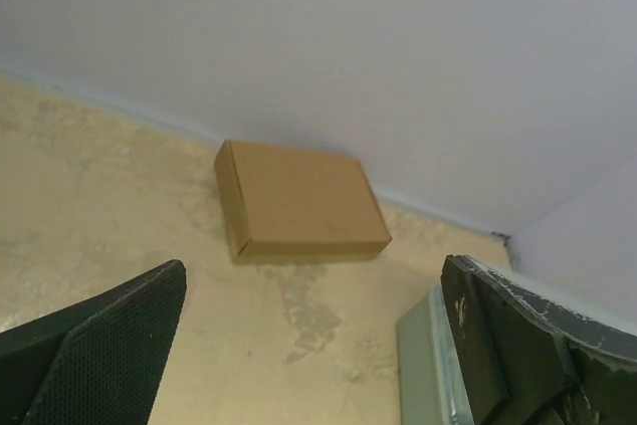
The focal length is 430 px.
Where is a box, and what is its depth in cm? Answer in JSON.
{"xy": [302, 213], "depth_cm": 65.9}
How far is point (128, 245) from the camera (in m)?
0.551
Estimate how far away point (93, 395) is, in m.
0.091
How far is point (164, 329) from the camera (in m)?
0.128
